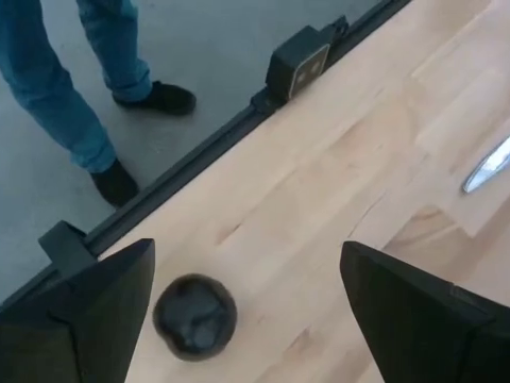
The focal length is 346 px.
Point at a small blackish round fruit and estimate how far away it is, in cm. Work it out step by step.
Pixel: (195, 315)
Endpoints: (166, 288), (224, 346)
Span in the image = sqrt((224 - 166)^2 + (346 - 288)^2) = 82 px
Real span: about 5.4 cm
Depth = focal length * real span / span in the image = 346 * 5.4 / 82 = 22.8 cm
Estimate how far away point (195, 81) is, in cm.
125.0
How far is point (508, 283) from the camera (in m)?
0.28
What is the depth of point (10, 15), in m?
0.58
